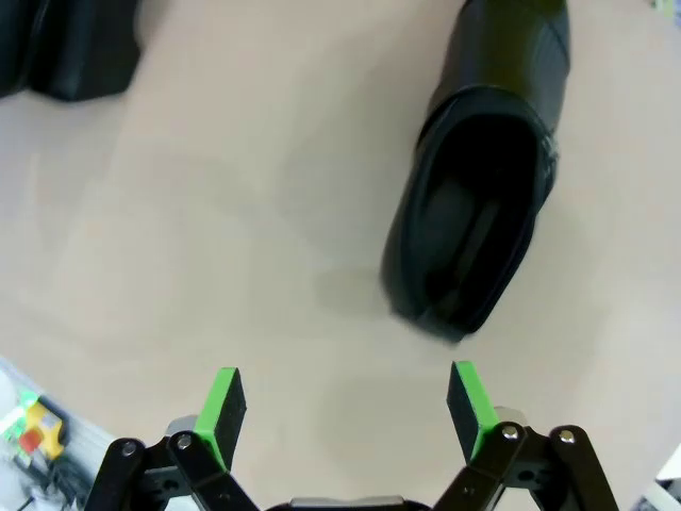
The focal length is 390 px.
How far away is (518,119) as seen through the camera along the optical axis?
155mm

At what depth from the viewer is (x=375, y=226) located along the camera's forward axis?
10.64 inches

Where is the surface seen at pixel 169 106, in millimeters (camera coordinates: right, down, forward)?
(-133, -122, 267)

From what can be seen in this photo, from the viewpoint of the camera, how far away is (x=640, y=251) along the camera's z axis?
0.813ft

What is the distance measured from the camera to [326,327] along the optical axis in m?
0.292

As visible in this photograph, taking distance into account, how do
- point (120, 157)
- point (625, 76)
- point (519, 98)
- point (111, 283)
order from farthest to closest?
point (111, 283), point (120, 157), point (625, 76), point (519, 98)

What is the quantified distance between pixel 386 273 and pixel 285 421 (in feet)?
0.520

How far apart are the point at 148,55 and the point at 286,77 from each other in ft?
0.411

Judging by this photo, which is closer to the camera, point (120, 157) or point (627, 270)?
point (627, 270)

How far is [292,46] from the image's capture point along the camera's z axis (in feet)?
0.813

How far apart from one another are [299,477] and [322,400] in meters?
0.098

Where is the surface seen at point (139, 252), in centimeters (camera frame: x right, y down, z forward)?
(-16.8, -0.8, 29.8)

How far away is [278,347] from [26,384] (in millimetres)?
639

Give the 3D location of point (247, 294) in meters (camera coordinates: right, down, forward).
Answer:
(-0.071, 0.025, 0.293)

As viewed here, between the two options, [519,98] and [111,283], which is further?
[111,283]

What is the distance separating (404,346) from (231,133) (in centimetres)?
20.6

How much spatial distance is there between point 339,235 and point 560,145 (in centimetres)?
17.6

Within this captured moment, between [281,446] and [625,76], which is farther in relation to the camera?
[281,446]

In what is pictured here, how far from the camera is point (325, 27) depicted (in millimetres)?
242

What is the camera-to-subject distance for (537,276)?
26.4 cm

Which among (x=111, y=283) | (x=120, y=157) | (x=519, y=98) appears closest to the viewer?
(x=519, y=98)

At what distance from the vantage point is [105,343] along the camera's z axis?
1.064 feet

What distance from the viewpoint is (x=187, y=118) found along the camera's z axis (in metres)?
0.268
